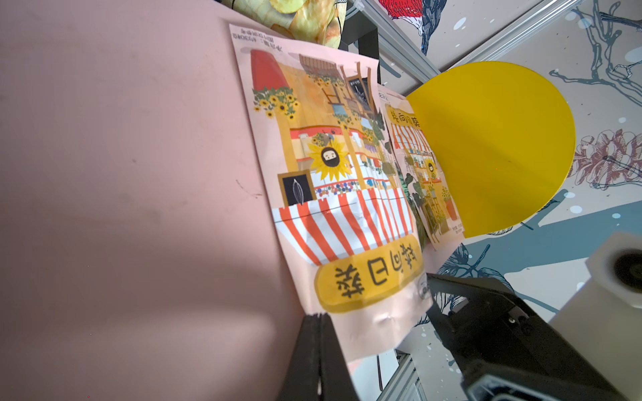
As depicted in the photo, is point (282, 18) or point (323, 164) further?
point (282, 18)

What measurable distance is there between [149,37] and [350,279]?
0.439 feet

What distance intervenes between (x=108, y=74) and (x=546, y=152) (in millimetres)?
348

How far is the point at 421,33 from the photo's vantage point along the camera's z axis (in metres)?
0.489

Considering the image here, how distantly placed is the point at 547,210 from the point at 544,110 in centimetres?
44.1

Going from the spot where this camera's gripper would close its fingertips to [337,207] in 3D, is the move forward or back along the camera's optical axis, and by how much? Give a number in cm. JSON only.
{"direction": "forward", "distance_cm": 2.3}

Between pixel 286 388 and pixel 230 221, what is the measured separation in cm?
5.7

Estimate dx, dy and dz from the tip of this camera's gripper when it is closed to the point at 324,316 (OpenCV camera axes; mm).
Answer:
(3, -5, -4)

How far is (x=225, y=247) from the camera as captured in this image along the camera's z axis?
8.8cm

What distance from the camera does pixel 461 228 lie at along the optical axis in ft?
0.902

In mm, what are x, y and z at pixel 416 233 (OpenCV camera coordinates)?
(70, 25, 160)

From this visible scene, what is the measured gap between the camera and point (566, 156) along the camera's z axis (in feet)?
0.734

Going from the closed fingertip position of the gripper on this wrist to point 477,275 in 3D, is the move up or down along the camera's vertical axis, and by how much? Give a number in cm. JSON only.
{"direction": "down", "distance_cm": 16.0}

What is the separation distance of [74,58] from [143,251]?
2.56 inches

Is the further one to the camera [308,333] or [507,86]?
[507,86]

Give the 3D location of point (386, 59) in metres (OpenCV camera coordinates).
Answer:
(0.168, -0.308, 0.544)

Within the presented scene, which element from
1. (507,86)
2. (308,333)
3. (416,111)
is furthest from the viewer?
(416,111)

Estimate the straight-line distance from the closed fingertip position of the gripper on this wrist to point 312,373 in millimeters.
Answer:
30

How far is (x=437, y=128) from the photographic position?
299mm

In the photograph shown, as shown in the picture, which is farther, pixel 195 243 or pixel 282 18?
pixel 282 18

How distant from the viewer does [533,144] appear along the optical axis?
240 millimetres

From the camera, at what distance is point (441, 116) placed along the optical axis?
11.63 inches

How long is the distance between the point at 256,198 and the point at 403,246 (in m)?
0.090

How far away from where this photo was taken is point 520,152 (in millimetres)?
247

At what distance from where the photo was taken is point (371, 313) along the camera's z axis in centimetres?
10.9

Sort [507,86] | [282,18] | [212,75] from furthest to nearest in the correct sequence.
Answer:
[507,86] → [282,18] → [212,75]

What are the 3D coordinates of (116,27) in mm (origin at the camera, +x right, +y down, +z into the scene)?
(-78, -61, 88)
